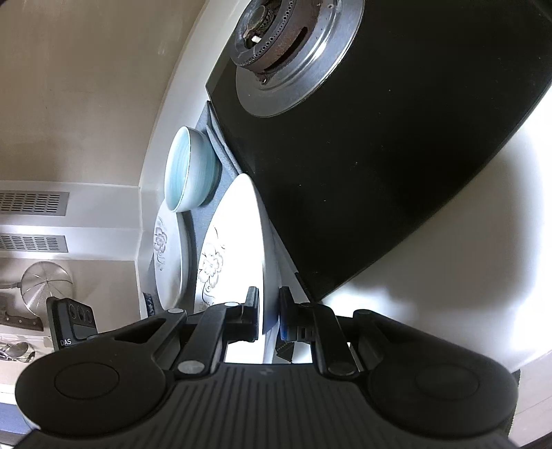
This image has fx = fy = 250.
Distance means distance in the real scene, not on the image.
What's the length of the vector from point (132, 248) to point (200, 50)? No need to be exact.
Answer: about 51 centimeters
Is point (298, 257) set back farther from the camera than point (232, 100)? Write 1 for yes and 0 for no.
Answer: 0
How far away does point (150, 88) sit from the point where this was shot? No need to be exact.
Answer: about 43 centimeters
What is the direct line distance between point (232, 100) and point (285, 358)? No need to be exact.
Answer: about 29 centimeters
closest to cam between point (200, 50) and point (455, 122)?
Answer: point (455, 122)
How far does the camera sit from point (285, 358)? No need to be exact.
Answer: about 19 centimeters
